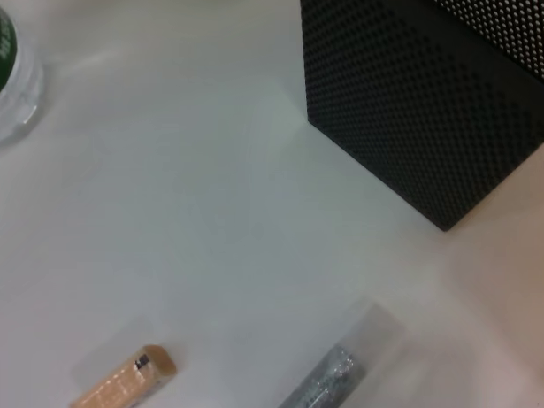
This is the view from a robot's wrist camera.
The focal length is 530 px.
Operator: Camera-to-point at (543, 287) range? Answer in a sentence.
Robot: The z-distance from the camera to the point at (543, 287) is 0.192 m.
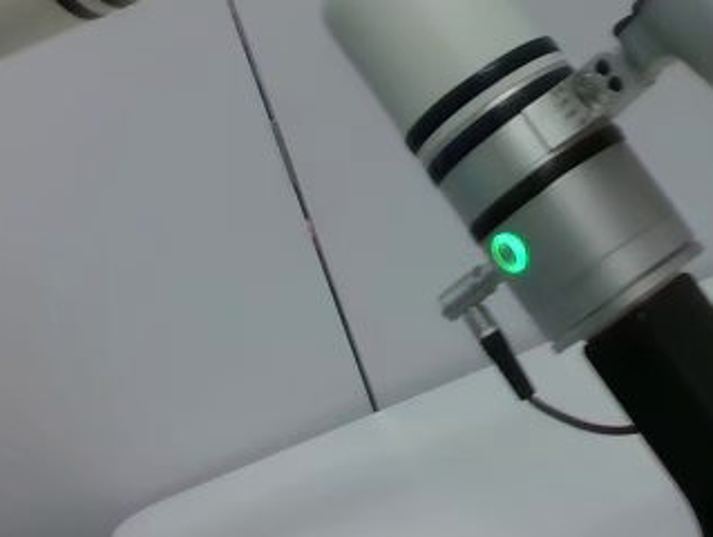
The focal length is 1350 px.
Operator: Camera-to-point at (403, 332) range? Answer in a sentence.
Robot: The z-distance from the camera to the point at (403, 332) is 0.951 m.
